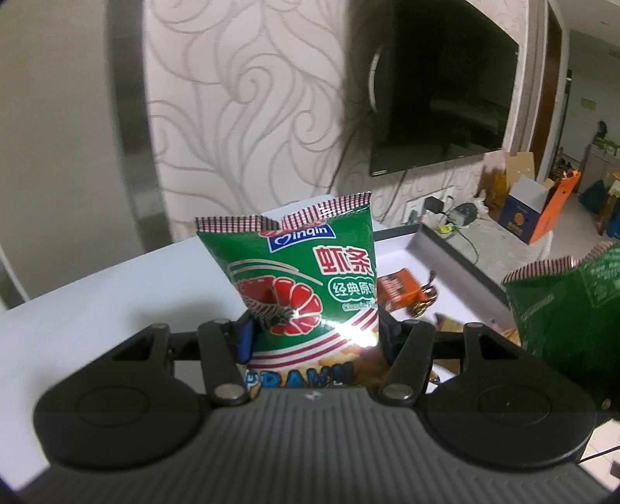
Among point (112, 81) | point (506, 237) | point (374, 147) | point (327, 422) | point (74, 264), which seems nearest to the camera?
point (327, 422)

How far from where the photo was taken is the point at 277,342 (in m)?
0.100

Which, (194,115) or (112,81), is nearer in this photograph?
(112,81)

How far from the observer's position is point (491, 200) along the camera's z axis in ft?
4.339

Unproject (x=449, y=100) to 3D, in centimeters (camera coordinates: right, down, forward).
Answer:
(38.4, -39.2, 68.3)

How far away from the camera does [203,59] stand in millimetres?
383

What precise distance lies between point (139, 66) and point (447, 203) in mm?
1162

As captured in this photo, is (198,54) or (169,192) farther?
(169,192)

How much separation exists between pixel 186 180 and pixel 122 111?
0.621 feet

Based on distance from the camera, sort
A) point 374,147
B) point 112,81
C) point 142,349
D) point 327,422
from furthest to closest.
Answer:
point 374,147
point 112,81
point 142,349
point 327,422

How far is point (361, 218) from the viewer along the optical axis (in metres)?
0.144

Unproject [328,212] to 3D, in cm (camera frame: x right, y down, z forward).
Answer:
(0.8, -1.4, 15.3)

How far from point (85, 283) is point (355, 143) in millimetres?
633

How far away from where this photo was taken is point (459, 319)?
289mm

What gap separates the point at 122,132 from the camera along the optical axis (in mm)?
322

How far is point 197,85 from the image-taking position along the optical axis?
40.2cm

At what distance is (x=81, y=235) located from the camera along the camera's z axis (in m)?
0.348

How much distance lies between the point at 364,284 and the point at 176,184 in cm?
45.9

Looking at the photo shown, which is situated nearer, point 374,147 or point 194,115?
point 194,115

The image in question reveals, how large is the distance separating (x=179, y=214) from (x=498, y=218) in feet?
4.501

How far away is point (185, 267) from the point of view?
0.348 m

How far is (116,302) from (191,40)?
0.407 m

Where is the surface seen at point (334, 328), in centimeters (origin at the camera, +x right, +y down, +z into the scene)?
(0.8, 3.3, 10.3)
